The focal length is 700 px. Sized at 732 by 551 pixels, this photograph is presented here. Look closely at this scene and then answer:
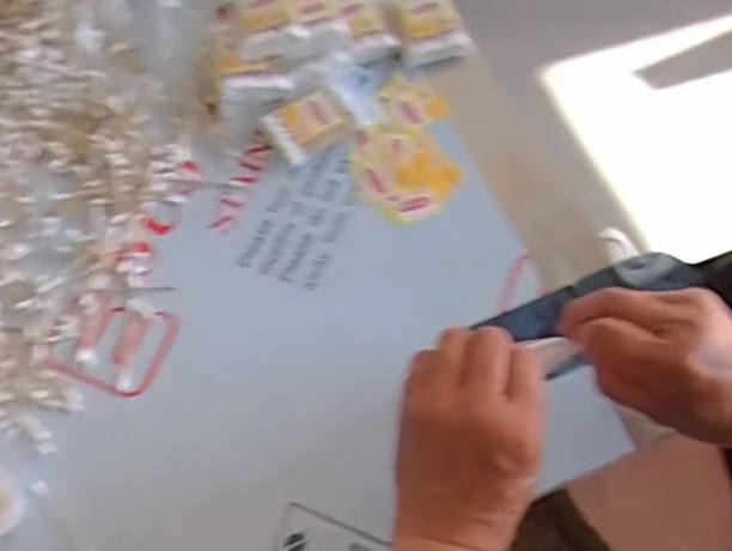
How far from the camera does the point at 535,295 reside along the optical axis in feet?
1.702

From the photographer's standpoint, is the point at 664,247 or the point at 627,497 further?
the point at 664,247

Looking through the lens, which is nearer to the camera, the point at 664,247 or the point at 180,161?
the point at 180,161

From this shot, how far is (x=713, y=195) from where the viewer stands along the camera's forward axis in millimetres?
1482

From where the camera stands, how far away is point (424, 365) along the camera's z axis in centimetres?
37.4

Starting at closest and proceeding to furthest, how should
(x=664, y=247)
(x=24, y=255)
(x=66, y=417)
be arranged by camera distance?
(x=66, y=417) → (x=24, y=255) → (x=664, y=247)

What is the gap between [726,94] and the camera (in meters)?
1.161

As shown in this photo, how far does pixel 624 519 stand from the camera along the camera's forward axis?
0.851 meters

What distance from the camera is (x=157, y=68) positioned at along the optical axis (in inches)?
24.66

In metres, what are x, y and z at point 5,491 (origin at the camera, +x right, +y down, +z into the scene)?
(-0.251, 0.150, 0.489)

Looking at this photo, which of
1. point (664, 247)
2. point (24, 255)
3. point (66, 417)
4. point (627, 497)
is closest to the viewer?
point (66, 417)

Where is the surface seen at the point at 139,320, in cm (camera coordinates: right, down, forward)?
(-17.5, 3.5, 54.2)

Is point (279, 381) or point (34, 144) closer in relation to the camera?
point (279, 381)

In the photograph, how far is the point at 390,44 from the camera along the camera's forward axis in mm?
607

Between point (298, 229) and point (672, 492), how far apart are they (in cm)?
56.9

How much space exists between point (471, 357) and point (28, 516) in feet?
1.106

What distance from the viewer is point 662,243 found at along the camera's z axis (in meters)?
1.701

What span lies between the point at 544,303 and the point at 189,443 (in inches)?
11.12

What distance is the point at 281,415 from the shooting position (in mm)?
530

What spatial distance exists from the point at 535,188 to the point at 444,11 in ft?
0.619

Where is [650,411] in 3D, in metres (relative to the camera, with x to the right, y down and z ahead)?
(0.155, 0.074, 0.382)

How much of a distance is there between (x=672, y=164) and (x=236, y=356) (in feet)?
3.823

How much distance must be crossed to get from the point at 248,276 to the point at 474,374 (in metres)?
0.249
